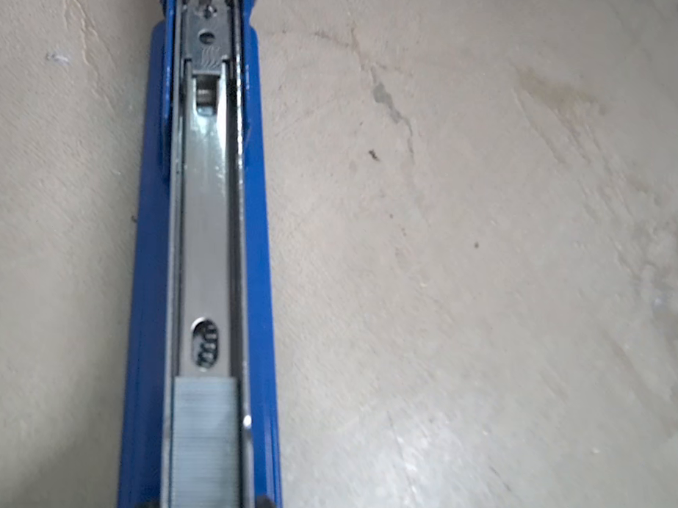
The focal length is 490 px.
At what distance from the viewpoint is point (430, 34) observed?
0.623 ft

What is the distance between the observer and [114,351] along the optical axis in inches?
4.42

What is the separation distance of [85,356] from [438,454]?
0.310ft

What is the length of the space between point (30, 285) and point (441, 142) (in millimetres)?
133

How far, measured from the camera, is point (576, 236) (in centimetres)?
18.6

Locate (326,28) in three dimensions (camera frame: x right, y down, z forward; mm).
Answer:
(-6, -72, 172)

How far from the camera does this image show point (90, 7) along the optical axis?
13.6cm

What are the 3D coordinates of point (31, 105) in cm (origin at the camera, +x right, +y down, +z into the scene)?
(-8.5, -3.9, 12.0)

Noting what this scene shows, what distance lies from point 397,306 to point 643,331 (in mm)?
82

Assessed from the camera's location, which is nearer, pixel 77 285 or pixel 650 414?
pixel 77 285

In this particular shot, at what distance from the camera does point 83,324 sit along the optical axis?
11.1 cm

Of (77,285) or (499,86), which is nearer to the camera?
(77,285)

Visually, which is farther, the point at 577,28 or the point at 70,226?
the point at 577,28

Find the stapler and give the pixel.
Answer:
(210, 218)

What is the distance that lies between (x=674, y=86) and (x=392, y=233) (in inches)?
5.57

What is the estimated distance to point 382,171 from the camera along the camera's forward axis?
163 millimetres

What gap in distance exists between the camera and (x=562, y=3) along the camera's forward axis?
22.3 centimetres

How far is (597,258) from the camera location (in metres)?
0.187
